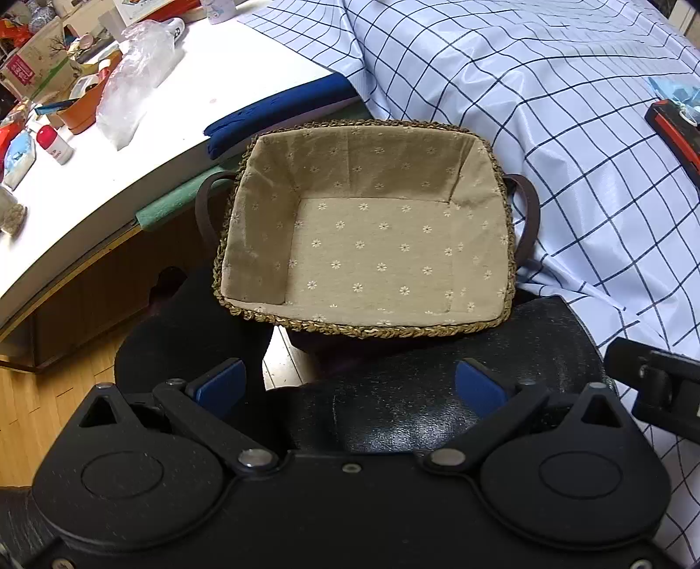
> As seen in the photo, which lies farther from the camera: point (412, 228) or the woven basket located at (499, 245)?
point (412, 228)
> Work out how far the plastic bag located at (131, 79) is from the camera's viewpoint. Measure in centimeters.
35.1 cm
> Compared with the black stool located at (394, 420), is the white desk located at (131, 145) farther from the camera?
yes
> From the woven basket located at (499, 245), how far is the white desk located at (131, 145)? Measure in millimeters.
472 mm
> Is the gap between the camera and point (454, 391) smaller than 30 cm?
yes
